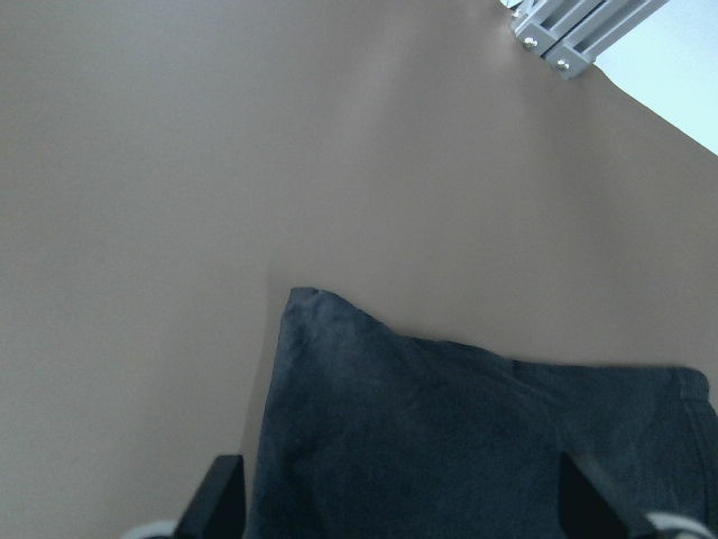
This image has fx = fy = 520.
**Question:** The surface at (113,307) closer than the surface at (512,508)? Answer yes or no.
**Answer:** yes

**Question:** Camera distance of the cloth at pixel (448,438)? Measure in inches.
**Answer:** approx. 10.9 inches

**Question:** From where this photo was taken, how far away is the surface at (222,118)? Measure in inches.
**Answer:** approx. 11.7 inches

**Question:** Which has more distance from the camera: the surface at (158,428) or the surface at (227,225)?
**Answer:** the surface at (227,225)

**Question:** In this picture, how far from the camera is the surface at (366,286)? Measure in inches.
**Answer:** approx. 11.6 inches

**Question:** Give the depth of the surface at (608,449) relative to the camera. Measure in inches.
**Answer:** approx. 12.3 inches

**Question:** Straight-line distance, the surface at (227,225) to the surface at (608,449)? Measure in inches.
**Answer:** approx. 10.2 inches

